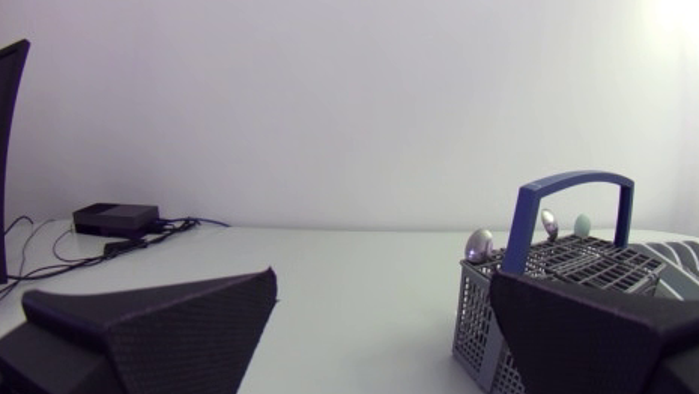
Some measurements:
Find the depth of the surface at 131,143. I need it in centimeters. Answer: The picture puts the surface at 131,143 at a depth of 80.1 centimetres.
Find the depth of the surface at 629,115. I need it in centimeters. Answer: The picture puts the surface at 629,115 at a depth of 71.2 centimetres.
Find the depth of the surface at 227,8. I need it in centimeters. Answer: The picture puts the surface at 227,8 at a depth of 71.6 centimetres.
